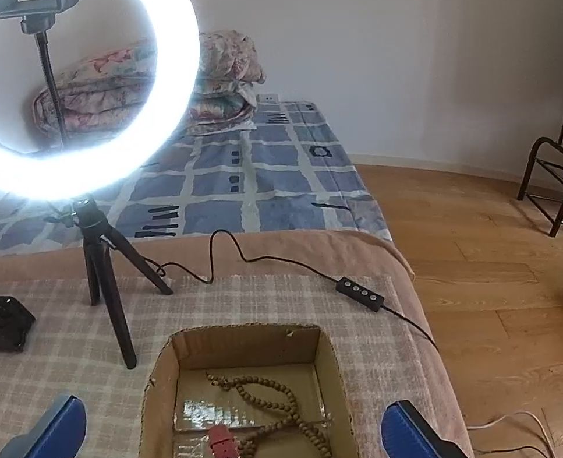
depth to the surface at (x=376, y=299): 46.3 centimetres.
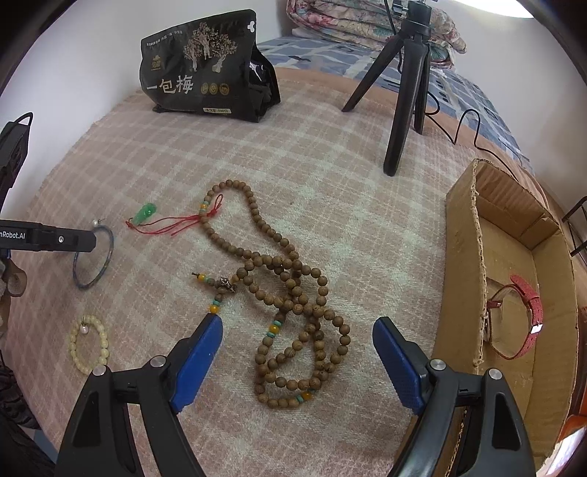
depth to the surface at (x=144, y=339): 13.0 centimetres.
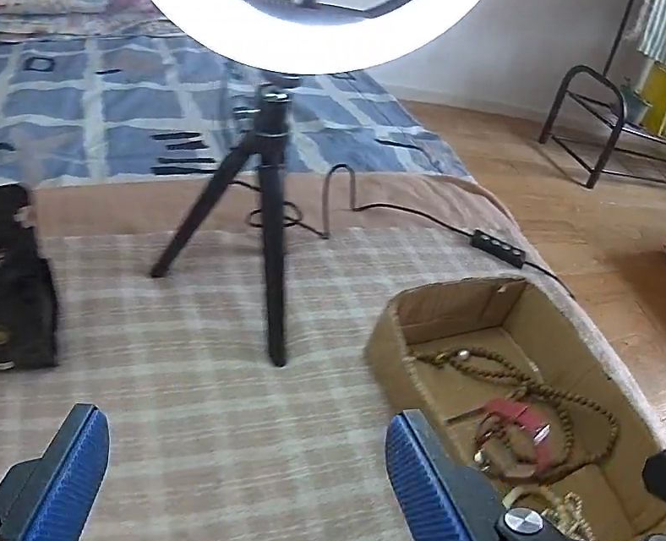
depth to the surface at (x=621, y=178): 196.4 centimetres.
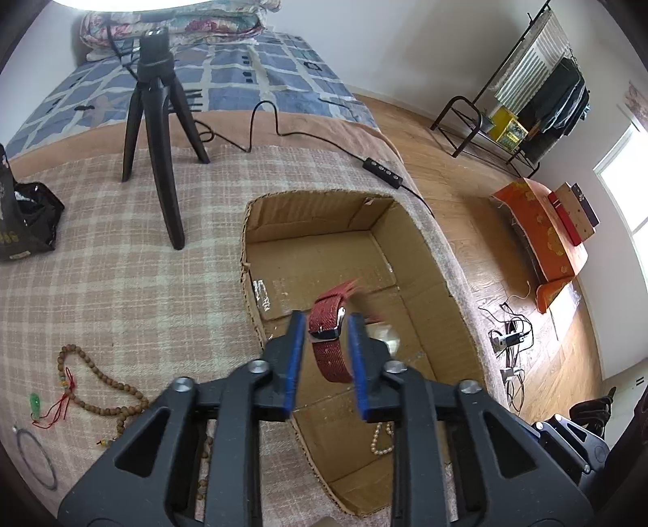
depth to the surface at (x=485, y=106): 135.2 centimetres.
